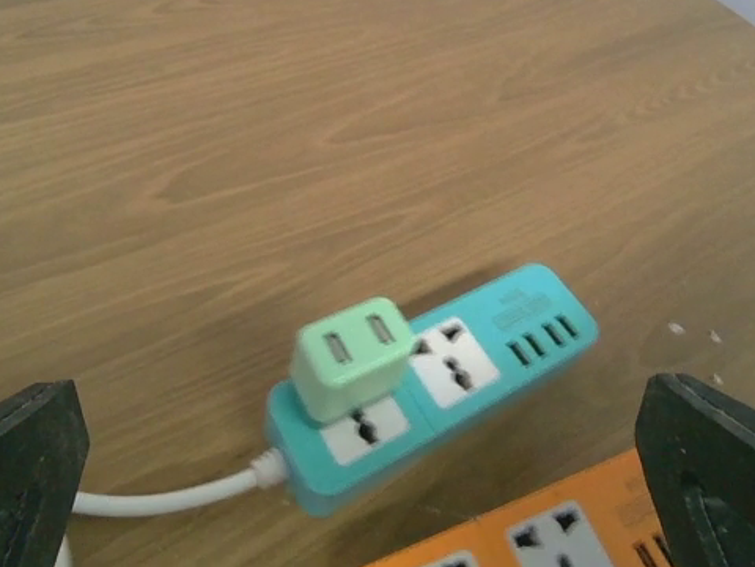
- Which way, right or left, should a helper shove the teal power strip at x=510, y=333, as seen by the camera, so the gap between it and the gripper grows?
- right
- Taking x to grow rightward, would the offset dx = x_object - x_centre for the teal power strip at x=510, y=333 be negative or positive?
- positive
